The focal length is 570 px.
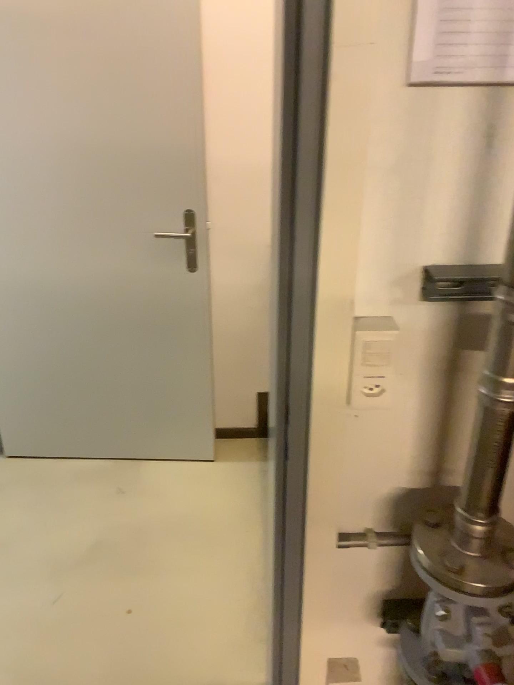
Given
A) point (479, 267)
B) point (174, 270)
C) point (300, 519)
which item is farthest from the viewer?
point (174, 270)

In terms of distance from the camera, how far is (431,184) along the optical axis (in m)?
0.81

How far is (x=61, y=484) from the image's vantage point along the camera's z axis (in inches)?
91.2

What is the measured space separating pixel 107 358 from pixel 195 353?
1.17ft

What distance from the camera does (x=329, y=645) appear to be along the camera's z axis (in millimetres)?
1155

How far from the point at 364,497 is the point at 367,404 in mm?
228

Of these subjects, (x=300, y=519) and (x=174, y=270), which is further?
(x=174, y=270)

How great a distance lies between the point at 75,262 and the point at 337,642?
156 centimetres

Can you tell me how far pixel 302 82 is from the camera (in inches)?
29.6

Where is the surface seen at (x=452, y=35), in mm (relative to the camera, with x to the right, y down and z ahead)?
(249, -381, 724)

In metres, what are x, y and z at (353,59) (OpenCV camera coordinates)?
(0.12, -0.34, 0.70)

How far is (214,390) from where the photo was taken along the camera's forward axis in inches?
97.9

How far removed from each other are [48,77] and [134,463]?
152 cm

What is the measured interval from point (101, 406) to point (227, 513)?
0.69 metres

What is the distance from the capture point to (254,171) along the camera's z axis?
2.13 metres

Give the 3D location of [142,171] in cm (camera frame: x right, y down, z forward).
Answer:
(-39, -57, 197)

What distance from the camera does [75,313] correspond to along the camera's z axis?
87.1 inches

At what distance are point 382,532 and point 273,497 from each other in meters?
0.21

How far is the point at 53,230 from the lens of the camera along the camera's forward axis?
2.08 m

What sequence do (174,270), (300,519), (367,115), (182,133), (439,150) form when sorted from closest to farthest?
(367,115) → (439,150) → (300,519) → (182,133) → (174,270)

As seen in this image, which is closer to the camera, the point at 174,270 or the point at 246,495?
the point at 174,270

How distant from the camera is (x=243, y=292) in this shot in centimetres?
234

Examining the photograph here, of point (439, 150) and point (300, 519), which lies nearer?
point (439, 150)
